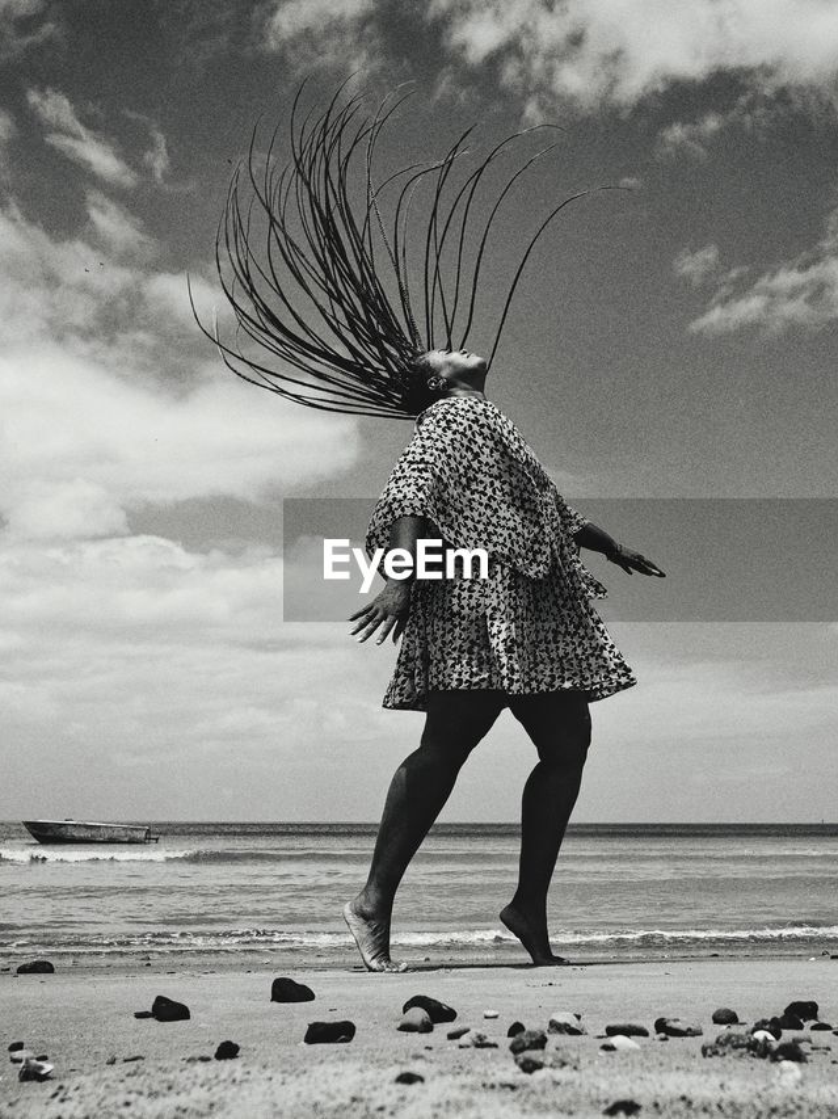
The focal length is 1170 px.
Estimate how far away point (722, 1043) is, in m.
1.961
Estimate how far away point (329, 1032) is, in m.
2.098
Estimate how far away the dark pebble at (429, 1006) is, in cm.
232.0
